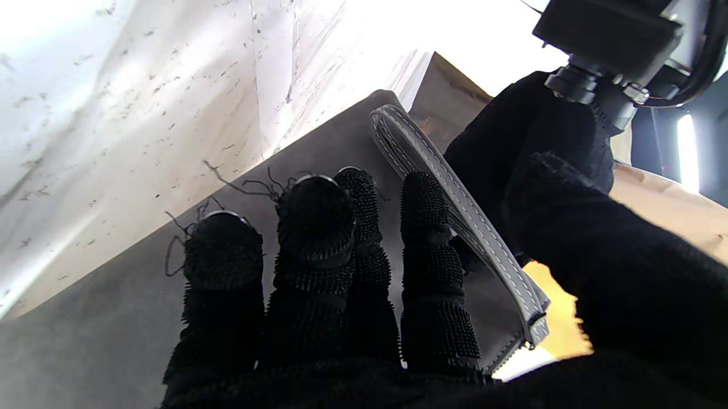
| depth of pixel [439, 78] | 1022 mm. |
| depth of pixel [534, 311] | 147 mm. |
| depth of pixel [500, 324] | 154 mm. |
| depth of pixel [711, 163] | 2900 mm. |
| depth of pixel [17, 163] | 120 mm. |
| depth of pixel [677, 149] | 3003 mm. |
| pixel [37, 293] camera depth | 157 mm. |
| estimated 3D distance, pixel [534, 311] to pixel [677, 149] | 4194 mm. |
